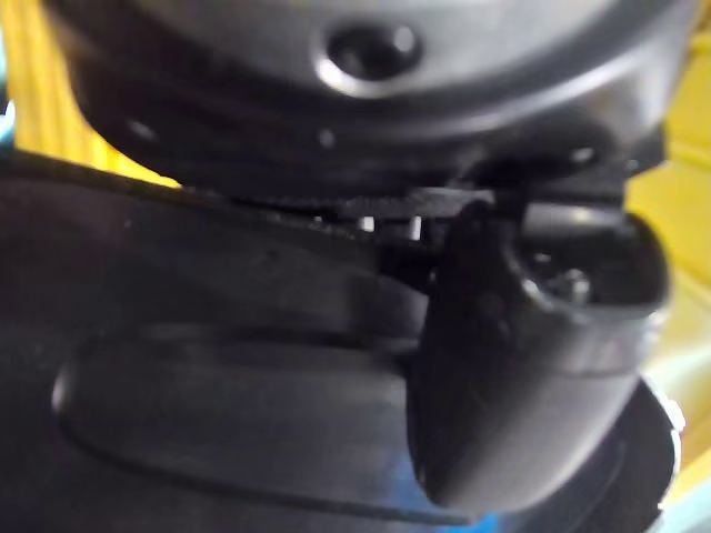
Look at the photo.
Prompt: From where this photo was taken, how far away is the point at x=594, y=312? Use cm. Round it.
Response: approx. 4 cm

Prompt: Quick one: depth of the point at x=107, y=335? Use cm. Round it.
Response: approx. 9 cm

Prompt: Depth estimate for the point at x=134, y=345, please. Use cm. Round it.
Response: approx. 9 cm

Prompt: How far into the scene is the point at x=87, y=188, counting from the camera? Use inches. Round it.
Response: approx. 4 in

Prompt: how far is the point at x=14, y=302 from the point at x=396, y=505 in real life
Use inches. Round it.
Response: approx. 5 in

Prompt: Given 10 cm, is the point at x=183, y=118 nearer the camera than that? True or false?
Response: true

